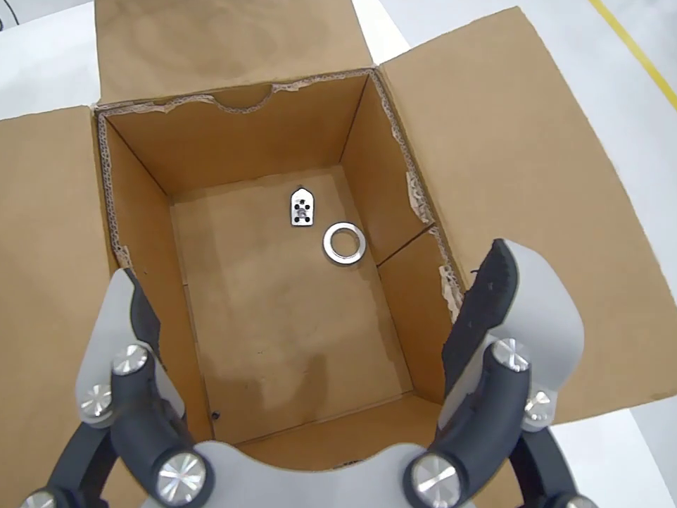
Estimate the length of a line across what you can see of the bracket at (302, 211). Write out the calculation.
Physical span ≈ 4.6 cm
Endpoints: (302, 187), (302, 226)
Span in the image = 226 - 187 = 39 px
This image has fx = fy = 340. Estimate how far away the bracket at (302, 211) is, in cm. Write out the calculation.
Depth = focal length × physical span / span in the image = 340 × 4.6 / 39 = 40.1 cm
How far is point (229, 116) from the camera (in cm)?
29.6
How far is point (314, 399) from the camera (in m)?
0.356
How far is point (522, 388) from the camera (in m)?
0.067
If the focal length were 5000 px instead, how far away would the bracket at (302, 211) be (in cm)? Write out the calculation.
Depth = focal length × physical span / span in the image = 5000 × 4.6 / 39 = 589.7 cm
